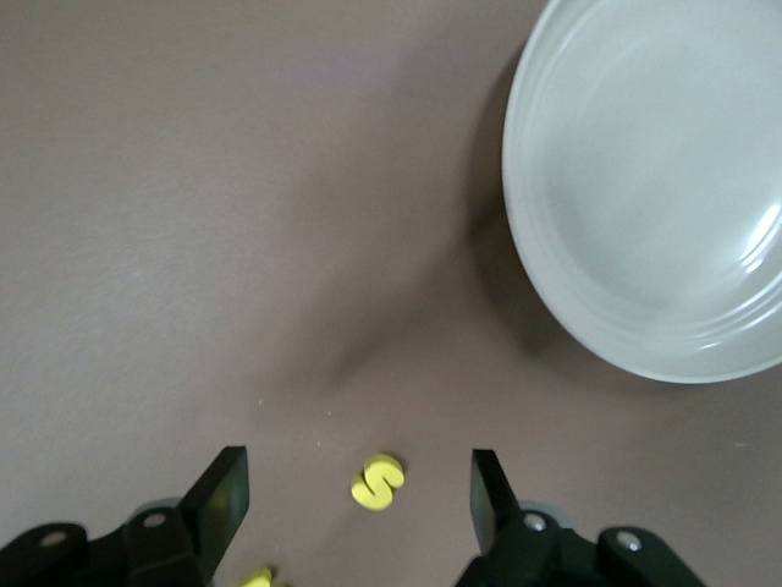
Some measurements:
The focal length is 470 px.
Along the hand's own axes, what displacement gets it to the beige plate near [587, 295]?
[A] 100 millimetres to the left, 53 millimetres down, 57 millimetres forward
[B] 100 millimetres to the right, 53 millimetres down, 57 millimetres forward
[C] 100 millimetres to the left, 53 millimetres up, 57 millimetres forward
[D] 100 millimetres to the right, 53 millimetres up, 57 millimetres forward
D
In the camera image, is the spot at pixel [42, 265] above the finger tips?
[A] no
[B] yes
B
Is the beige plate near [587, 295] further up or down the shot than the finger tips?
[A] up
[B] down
A
